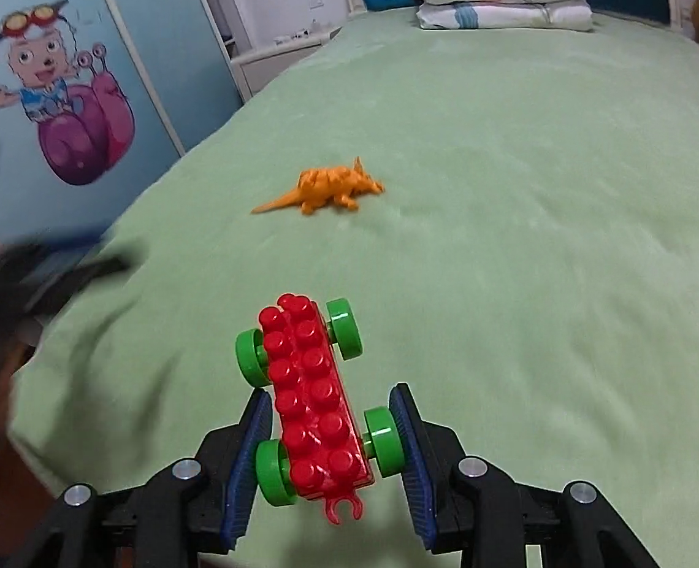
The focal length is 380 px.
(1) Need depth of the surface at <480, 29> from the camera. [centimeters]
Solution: 100.1
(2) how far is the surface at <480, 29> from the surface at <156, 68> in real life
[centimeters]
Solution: 129.1
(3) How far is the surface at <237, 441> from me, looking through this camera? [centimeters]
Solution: 8.5
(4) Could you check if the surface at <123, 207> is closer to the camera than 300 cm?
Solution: Yes.
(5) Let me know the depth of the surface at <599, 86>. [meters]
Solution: 0.478
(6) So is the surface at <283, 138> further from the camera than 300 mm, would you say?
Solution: Yes.
